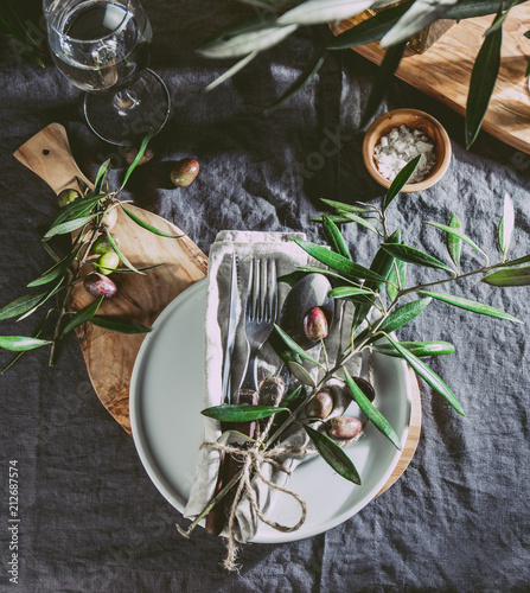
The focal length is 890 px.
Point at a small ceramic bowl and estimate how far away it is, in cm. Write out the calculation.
Pixel: (412, 123)
Edge pixels: (365, 134), (451, 153)
Size in the image = sqrt((451 - 365)^2 + (153 - 134)^2) = 88 px
True size ≈ 7.8 cm
Depth = focal length * true size / size in the image = 890 * 7.8 / 88 = 78.9 cm
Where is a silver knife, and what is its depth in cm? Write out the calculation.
Pixel: (230, 333)
Edge pixels: (225, 402), (235, 254)
Size in the image = sqrt((235 - 225)^2 + (402 - 254)^2) = 148 px
True size ≈ 11.7 cm
Depth = focal length * true size / size in the image = 890 * 11.7 / 148 = 70.4 cm
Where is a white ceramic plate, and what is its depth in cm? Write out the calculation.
Pixel: (183, 425)
Edge pixels: (133, 380), (384, 482)
Size in the image = sqrt((384 - 133)^2 + (482 - 380)^2) = 271 px
True size ≈ 22.0 cm
Depth = focal length * true size / size in the image = 890 * 22.0 / 271 = 72.3 cm
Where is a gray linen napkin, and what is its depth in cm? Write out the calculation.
Pixel: (267, 359)
Edge pixels: (238, 540), (253, 231)
Size in the image = sqrt((253 - 238)^2 + (540 - 231)^2) = 309 px
True size ≈ 24.6 cm
Depth = focal length * true size / size in the image = 890 * 24.6 / 309 = 70.9 cm
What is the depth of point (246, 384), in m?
0.690
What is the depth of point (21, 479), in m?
0.819
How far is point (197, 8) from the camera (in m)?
0.852
